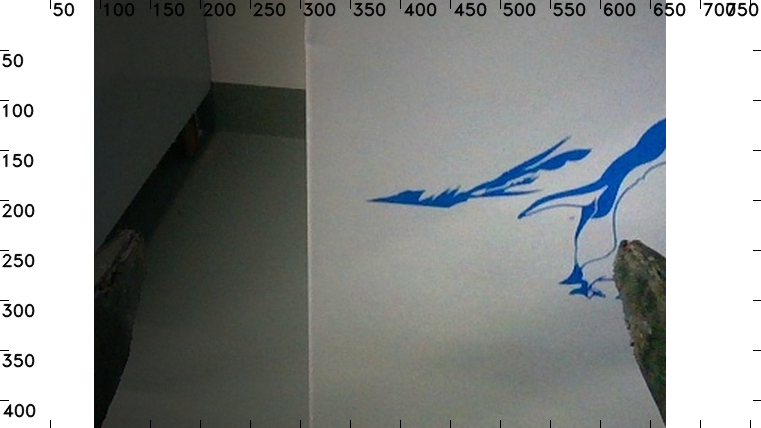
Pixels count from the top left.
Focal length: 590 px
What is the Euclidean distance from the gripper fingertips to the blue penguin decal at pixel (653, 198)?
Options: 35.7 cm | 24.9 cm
24.9 cm
